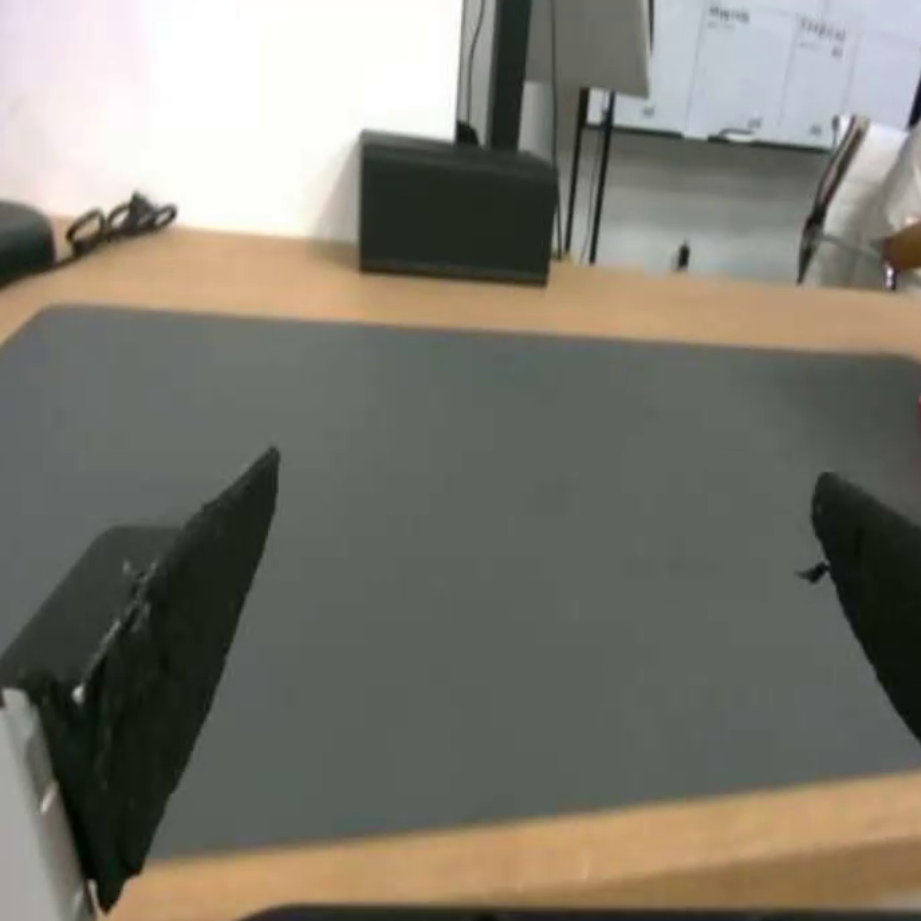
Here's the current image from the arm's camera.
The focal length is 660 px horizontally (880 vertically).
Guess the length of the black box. About 19.6cm.
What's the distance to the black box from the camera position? Around 65.1cm.
